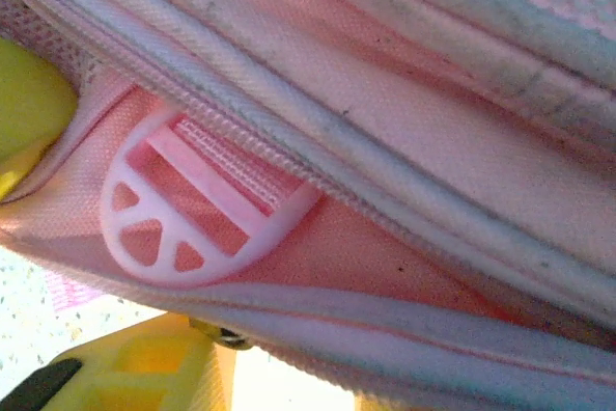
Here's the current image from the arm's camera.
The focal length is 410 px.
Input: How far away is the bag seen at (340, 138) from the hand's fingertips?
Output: 50 mm away.
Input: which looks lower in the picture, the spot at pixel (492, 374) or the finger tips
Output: The spot at pixel (492, 374) is lower in the picture.
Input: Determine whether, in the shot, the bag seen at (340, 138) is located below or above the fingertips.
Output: In the shot, the bag seen at (340, 138) is above the fingertips.
